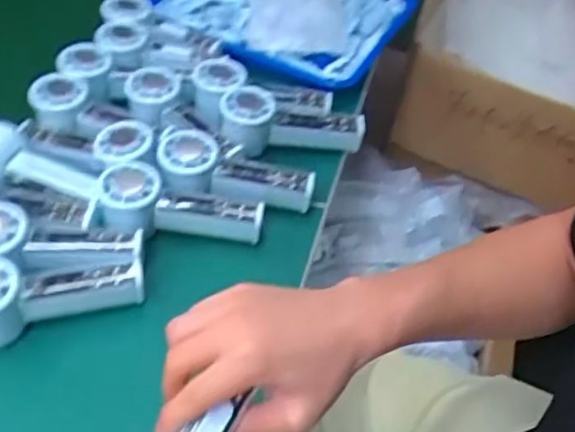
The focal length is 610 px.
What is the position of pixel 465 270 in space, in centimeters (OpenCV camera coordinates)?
(13.0, 4.0, 44.9)

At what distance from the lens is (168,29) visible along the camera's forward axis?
0.75 meters

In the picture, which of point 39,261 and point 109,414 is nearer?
point 39,261

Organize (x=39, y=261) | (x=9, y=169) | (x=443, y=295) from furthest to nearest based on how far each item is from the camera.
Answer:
(x=9, y=169)
(x=39, y=261)
(x=443, y=295)

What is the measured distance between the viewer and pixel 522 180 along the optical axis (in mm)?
1002

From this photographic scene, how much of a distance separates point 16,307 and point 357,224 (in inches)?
21.55

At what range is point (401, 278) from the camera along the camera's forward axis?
1.432ft

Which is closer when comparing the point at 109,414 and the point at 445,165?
the point at 109,414

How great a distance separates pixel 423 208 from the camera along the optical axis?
962 millimetres

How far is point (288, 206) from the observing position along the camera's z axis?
60.8cm

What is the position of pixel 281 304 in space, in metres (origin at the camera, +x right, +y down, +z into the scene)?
(-0.004, 0.056, 0.388)

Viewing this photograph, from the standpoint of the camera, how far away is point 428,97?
3.116ft

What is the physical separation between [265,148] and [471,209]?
0.50m

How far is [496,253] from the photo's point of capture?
1.518 feet

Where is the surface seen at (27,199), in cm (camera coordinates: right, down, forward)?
(-24.6, -1.5, 58.0)

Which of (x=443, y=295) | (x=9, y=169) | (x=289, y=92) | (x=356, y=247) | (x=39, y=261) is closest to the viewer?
(x=443, y=295)

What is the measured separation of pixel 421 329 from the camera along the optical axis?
419 mm

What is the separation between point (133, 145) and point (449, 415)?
387 millimetres

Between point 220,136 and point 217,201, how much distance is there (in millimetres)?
93

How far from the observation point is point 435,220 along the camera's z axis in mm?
969

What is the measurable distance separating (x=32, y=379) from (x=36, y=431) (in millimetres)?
61

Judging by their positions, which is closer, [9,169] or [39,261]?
[39,261]

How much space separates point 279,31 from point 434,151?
0.33m
